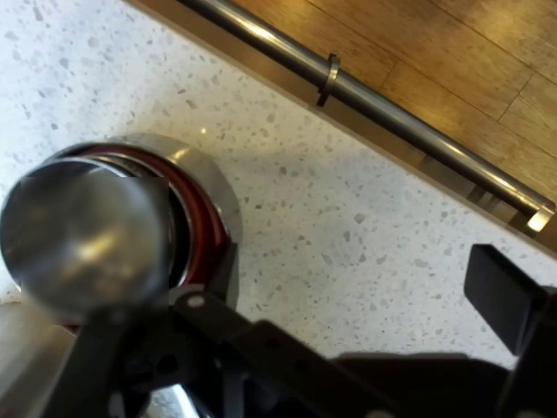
**Question:** How far away from the viewer does the point at <186, 183> sit? I need it in cm. Round it. Reply in plain English.
**Answer:** The distance from the camera to the point at <186, 183> comes out to 15 centimetres.

**Question:** From where this photo was taken, how far away is the point at <449, 288>? I need it in cm. Round it. Reply in plain English.
**Answer:** From where the picture was taken, the point at <449, 288> is about 21 centimetres away.

**Question:** Looking at this photo, what's the depth of the point at <89, 291>? I need it in cm. Round it. Reply in plain English.
**Answer:** The distance from the camera to the point at <89, 291> comes out to 15 centimetres.

**Question:** Please give distance of the point at <278, 291> from the point at <449, 288>. I need it in cm. Round it. Reply in plain English.
**Answer:** A string stretched from the point at <278, 291> to the point at <449, 288> would measure 8 centimetres.

**Question:** Distance of the point at <278, 291> from the lens? I need it in cm. Round it. Reply in plain English.
**Answer:** The camera is separated from the point at <278, 291> by 21 centimetres.

**Question:** Estimate how far from the lens the point at <476, 23> is. I need it in cm. Round it. Reply in plain English.
**Answer:** The camera is separated from the point at <476, 23> by 98 centimetres.

**Question:** What's the camera's distance to the point at <390, 72>? I need it in cm. Round it. Reply in plain English.
**Answer:** In this image, the depth of the point at <390, 72> is roughly 103 centimetres.

**Question:** Estimate the true distance between the point at <476, 23> and the point at <303, 104>. I need it in cm. Round it. Reply in plain English.
**Answer:** The Euclidean distance from the point at <476, 23> to the point at <303, 104> measures 98 centimetres.

